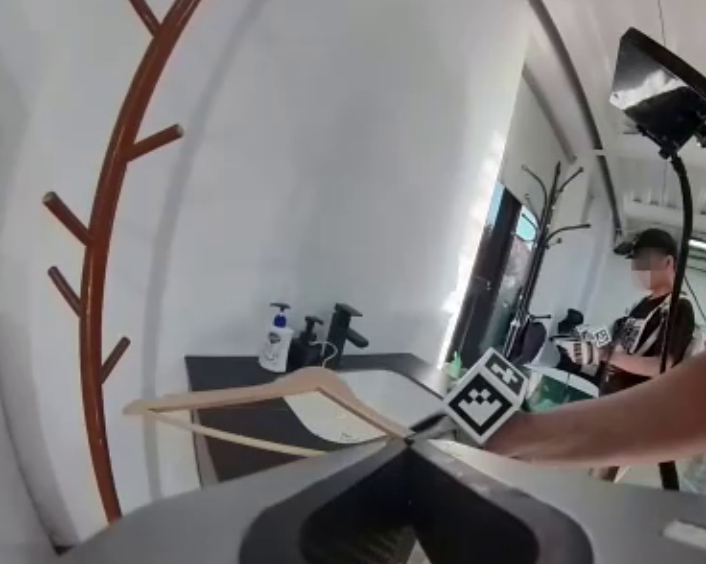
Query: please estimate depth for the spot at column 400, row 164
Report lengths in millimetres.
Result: I'd estimate 890 millimetres.
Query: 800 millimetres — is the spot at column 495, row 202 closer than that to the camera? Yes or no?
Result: no
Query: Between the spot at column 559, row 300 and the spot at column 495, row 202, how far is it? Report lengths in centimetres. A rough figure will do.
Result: ~146 centimetres
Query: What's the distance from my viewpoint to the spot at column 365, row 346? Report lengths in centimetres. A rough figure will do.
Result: About 75 centimetres from the camera.
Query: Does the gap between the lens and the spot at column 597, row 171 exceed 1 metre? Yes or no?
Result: yes
